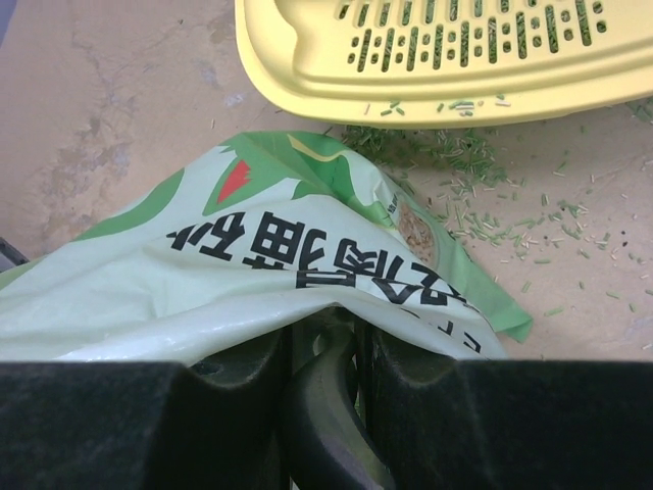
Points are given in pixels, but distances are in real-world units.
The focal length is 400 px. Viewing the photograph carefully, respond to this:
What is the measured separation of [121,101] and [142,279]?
33.6 cm

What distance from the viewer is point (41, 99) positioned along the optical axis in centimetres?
43.0

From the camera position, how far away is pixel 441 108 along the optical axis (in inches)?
8.16

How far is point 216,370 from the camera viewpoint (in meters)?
0.074

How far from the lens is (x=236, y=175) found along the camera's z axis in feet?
0.604

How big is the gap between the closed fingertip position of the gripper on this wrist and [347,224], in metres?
0.033

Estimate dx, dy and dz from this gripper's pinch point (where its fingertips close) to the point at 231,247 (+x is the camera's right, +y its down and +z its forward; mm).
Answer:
(-37, -17, 0)

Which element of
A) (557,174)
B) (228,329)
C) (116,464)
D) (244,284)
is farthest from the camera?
(557,174)

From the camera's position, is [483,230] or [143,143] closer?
[483,230]

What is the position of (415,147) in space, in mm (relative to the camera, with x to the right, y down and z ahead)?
(61, -76, 295)

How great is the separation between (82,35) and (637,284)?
0.541 meters

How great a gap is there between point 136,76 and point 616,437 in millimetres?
455

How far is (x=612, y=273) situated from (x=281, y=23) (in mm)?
251

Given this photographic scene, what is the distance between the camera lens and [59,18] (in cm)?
42.4

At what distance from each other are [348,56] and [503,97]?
84 mm

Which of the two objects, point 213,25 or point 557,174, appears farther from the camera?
point 213,25

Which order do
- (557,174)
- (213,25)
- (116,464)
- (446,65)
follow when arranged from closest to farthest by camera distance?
(116,464), (446,65), (557,174), (213,25)

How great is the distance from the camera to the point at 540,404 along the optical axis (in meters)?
0.032

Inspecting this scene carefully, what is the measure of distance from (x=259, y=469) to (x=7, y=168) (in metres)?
0.533

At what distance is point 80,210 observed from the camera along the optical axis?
407 mm

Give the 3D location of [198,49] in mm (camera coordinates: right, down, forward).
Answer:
(-123, -184, 363)

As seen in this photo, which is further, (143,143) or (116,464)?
(143,143)

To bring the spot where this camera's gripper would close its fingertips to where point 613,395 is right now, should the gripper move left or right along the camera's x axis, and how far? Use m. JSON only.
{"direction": "right", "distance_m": 0.024}

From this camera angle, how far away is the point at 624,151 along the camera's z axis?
251mm

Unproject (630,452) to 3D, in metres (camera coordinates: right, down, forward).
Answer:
(0.022, 0.015, 0.030)

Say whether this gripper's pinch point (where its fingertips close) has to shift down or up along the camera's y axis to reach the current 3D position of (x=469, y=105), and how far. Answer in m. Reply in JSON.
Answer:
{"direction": "up", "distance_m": 0.089}

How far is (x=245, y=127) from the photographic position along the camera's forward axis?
1.129 ft
